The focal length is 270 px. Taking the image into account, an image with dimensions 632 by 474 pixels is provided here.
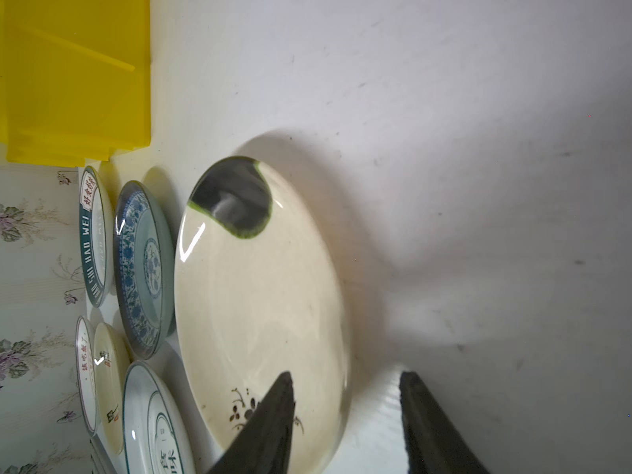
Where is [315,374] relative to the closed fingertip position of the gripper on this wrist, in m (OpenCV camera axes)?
(-0.009, 0.010, 0.029)

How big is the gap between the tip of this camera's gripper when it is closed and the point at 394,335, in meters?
0.025

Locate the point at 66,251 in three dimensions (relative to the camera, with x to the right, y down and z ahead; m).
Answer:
(-0.507, 0.027, 0.608)

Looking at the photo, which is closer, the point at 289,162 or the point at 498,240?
the point at 498,240

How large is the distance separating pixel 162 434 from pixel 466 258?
0.320 metres

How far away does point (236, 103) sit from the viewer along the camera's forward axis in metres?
0.163

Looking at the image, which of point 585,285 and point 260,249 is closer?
point 585,285

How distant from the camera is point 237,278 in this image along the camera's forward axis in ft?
0.548

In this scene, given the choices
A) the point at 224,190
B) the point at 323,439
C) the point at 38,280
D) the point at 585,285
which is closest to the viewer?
the point at 585,285

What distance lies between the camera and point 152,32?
10.26 inches

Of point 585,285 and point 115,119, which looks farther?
point 115,119

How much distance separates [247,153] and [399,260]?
0.109 meters

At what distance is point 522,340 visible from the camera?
0.226 ft

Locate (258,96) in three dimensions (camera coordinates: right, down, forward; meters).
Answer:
(-0.030, -0.071, 0.148)

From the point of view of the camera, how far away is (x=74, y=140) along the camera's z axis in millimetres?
243

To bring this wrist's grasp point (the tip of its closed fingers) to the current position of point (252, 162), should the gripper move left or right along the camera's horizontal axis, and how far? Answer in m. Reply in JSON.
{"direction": "left", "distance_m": 0.036}

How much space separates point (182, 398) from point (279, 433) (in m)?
0.216

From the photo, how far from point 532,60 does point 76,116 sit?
30.4cm

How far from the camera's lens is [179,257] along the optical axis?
0.619 feet

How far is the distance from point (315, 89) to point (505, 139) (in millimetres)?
79

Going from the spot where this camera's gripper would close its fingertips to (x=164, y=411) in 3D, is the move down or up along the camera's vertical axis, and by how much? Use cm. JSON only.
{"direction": "down", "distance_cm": 10.4}

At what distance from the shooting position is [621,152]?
0.053m

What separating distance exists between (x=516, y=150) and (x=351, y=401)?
0.108 metres

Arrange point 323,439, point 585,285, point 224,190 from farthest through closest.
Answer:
point 224,190
point 323,439
point 585,285

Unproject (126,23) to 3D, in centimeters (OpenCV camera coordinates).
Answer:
(-16.3, -17.4, 25.0)

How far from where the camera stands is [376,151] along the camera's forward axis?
97mm

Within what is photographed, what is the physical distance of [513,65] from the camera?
0.066m
